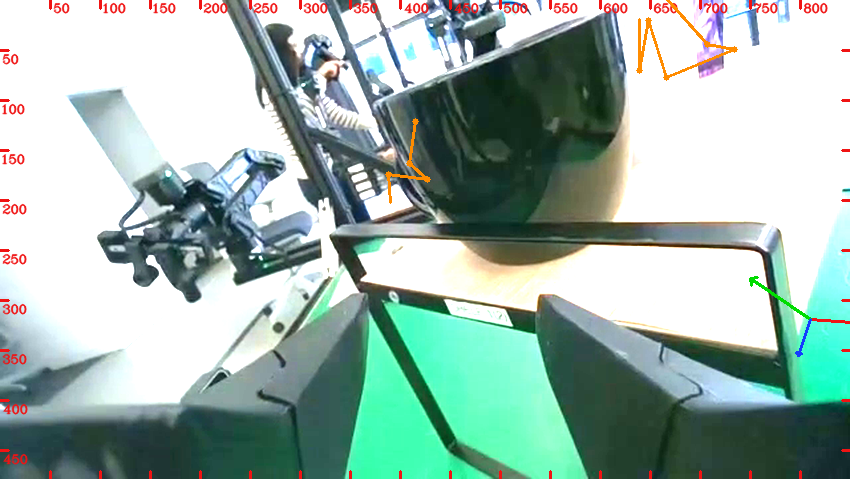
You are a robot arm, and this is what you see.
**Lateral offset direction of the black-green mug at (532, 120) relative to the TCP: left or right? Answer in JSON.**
{"value": "right"}

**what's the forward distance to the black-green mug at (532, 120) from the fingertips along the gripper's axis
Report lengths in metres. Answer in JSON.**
{"value_m": 0.059}

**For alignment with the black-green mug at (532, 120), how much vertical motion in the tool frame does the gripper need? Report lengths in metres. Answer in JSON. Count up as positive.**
{"up_m": 0.042}

